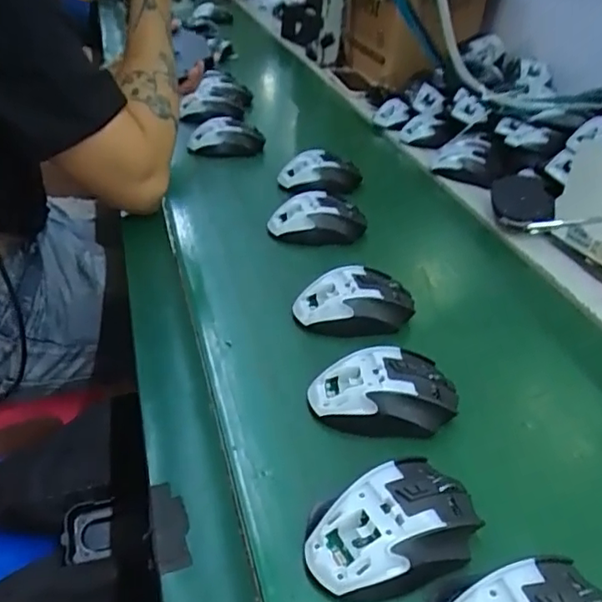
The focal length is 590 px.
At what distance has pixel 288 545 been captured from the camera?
369 millimetres

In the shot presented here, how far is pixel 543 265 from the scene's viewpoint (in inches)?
26.80

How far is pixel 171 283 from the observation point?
606mm

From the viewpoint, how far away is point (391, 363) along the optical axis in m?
0.465

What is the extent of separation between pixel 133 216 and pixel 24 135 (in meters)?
0.146

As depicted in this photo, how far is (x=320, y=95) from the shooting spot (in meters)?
1.193

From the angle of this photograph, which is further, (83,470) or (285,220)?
(285,220)

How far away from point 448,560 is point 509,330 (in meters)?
0.572

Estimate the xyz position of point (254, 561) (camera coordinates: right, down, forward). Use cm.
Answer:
(-2.9, 16.3, 36.8)

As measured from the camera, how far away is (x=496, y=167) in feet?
2.752

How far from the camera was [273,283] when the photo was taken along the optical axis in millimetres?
609

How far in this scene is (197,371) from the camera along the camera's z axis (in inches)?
19.46

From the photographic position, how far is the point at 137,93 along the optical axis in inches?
25.88

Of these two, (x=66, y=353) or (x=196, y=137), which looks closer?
(x=66, y=353)

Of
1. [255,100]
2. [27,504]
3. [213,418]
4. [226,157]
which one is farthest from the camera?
[255,100]

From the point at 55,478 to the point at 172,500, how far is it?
251 millimetres

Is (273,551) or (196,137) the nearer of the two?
(273,551)

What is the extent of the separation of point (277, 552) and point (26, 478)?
33.3cm

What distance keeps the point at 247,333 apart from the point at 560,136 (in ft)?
1.919

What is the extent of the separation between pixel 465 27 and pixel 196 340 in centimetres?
87.6

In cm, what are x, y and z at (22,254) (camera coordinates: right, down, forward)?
(-38.1, -6.3, 80.5)

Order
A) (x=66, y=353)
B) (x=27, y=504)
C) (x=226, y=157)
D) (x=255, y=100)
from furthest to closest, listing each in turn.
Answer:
(x=255, y=100) > (x=226, y=157) > (x=66, y=353) > (x=27, y=504)

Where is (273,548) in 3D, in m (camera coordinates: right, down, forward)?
(-0.017, 0.156, 0.371)
